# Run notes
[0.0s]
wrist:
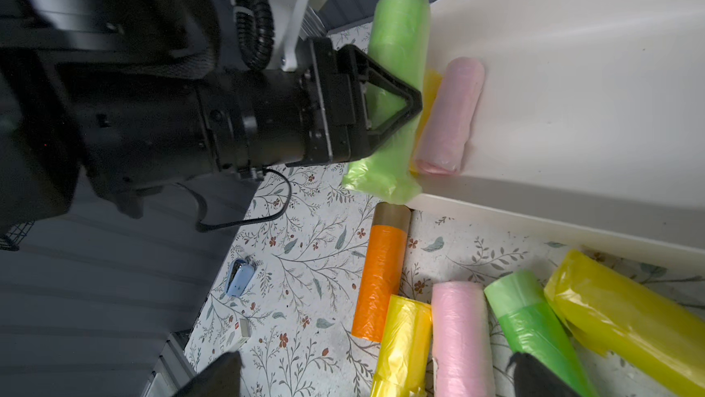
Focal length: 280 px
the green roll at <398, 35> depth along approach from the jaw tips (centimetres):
18.3
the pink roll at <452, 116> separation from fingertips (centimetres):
28.2
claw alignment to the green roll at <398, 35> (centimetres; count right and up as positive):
[1.3, 10.6]
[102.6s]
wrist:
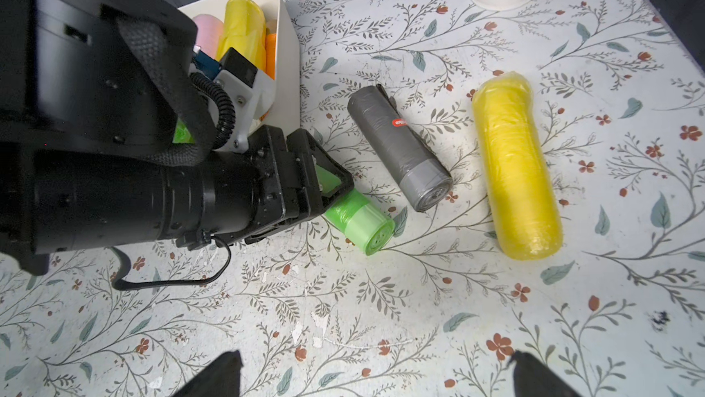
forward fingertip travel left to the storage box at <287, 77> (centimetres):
30.5
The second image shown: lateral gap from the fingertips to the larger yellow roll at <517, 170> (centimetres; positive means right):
11.7
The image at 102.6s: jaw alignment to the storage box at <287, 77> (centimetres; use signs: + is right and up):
[-11.4, 7.4]
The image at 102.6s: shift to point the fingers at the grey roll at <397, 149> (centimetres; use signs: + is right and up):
[1.7, 1.6]
